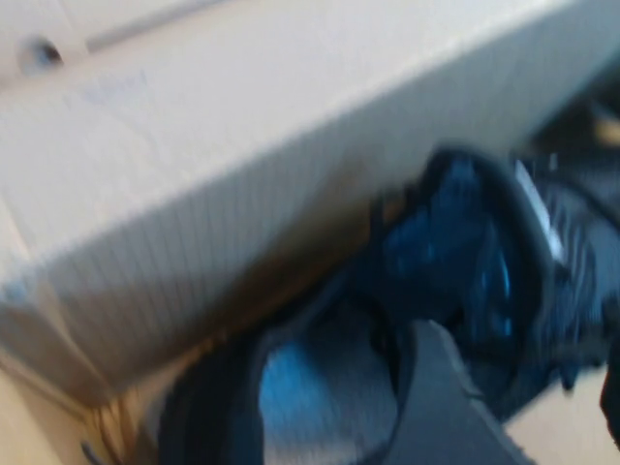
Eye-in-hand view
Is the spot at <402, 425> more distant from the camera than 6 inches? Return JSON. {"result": false}
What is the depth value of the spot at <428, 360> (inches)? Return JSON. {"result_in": 3.6}
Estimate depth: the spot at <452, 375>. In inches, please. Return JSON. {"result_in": 3.4}
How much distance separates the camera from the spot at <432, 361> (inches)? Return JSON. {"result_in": 3.6}
